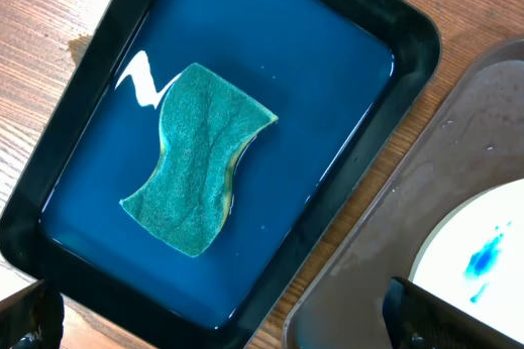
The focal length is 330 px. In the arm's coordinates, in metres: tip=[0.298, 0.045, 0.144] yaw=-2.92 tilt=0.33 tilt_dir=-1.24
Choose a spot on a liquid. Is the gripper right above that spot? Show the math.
Liquid: at (280, 46)
Going straight down, the gripper lands at: (229, 204)
Error right in the picture ≈ 0.033 m
Error up in the picture ≈ 0.110 m
Picture right, in the arm's axes = (cos(yaw), sin(yaw)) = (cos(-2.92), sin(-2.92)) = (-0.976, -0.220)
Picture up, in the arm's axes = (-sin(yaw), cos(yaw)) = (0.220, -0.976)
Move = error right × picture right + error up × picture up = 0.033 × (-0.976, -0.220) + 0.110 × (0.220, -0.976) = (-0.008, -0.115) m
Target = tip + move = (0.298, 0.045) + (-0.008, -0.115) = (0.290, -0.070) m
Length of the move = √((-0.008)² + (-0.115)²) = 0.115 m
Lined up (within 0.02 m)? 0.115 ≥ 0.02, so no
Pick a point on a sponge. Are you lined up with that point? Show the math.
Sponge: at (213, 118)
Going straight down, the gripper lands at: (229, 204)
Error right in the picture ≈ -0.012 m
Error up in the picture ≈ 0.058 m
Picture right, in the arm's axes = (cos(yaw), sin(yaw)) = (cos(-2.92), sin(-2.92)) = (-0.976, -0.220)
Picture up, in the arm's axes = (-sin(yaw), cos(yaw)) = (0.220, -0.976)
Move = error right × picture right + error up × picture up = -0.012 × (-0.976, -0.220) + 0.058 × (0.220, -0.976) = (0.024, -0.054) m
Target = tip + move = (0.298, 0.045) + (0.024, -0.054) = (0.322, -0.009) m
Length of the move = √(0.024² + (-0.054)²) = 0.059 m
Lined up (within 0.02 m)? 0.059 ≥ 0.02, so no
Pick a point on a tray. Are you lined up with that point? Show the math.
Tray: at (468, 155)
Going straight down, the gripper lands at: (229, 204)
Error right in the picture ≈ 0.174 m
Error up in the picture ≈ 0.036 m
Picture right, in the arm's axes = (cos(yaw), sin(yaw)) = (cos(-2.92), sin(-2.92)) = (-0.976, -0.220)
Picture up, in the arm's axes = (-sin(yaw), cos(yaw)) = (0.220, -0.976)
Move = error right × picture right + error up × picture up = 0.174 × (-0.976, -0.220) + 0.036 × (0.220, -0.976) = (-0.162, -0.073) m
Target = tip + move = (0.298, 0.045) + (-0.162, -0.073) = (0.136, -0.028) m
Length of the move = √((-0.162)² + (-0.073)²) = 0.178 m
Lined up (within 0.02 m)? 0.178 ≥ 0.02, so no
